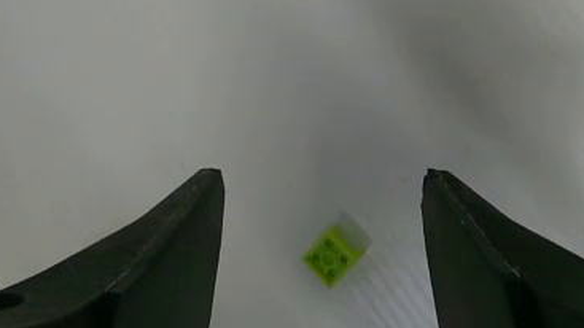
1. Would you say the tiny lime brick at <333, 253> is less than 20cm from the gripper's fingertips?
yes
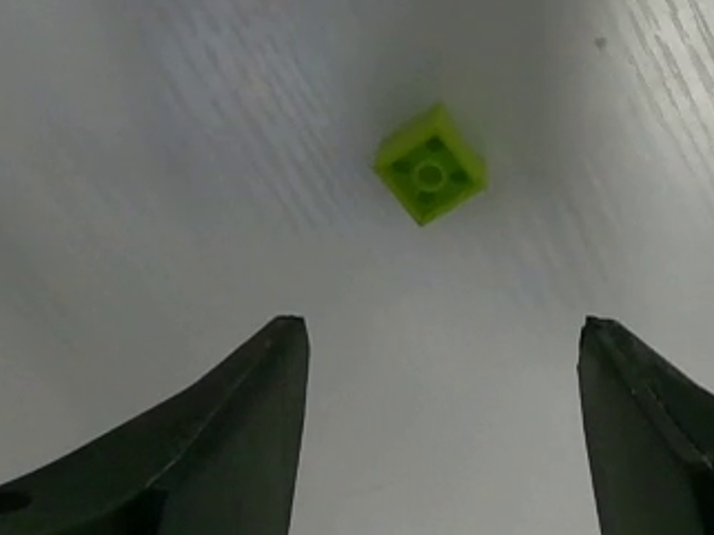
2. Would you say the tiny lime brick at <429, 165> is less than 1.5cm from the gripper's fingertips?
no
